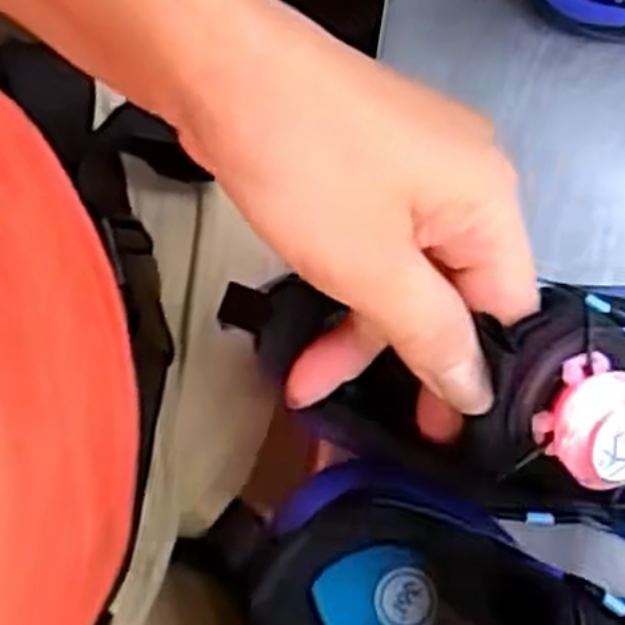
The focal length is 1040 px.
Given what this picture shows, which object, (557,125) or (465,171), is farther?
(557,125)

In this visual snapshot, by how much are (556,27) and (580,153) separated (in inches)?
2.06

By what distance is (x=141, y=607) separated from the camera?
1.436 feet

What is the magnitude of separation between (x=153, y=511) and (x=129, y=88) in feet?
0.717

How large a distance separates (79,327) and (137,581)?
4.82 inches

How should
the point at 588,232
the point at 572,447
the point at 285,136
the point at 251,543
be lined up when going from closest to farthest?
1. the point at 285,136
2. the point at 572,447
3. the point at 251,543
4. the point at 588,232

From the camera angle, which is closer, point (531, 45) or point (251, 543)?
point (251, 543)

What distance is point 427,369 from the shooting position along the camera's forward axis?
26.8 centimetres

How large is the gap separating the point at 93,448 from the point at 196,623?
155 millimetres

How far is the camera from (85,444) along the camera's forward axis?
13.57 inches

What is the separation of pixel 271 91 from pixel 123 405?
17.0 cm

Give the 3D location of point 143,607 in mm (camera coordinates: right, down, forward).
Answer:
(-63, 113, 439)

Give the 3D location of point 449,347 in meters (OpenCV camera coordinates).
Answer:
(0.034, 0.008, 0.260)

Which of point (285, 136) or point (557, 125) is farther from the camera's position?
point (557, 125)

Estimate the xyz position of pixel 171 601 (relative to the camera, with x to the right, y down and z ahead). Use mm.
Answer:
(-57, 121, 476)

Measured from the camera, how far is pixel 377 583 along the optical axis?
344 mm

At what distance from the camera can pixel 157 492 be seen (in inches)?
17.06

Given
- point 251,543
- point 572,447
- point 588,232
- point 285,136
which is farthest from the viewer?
point 588,232

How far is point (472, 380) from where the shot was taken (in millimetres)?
271

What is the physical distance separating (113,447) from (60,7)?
0.525ft

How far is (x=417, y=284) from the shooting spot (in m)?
0.250

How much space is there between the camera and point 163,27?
0.766ft

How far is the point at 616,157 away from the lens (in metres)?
0.381
